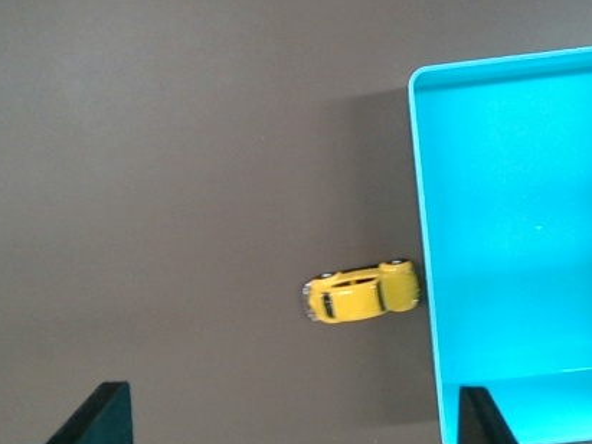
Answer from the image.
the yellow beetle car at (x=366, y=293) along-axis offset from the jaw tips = 34 cm.
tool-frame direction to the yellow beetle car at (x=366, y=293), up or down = Down.
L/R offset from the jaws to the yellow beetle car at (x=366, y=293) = Right: 4 cm.
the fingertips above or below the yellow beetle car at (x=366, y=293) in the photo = Below.
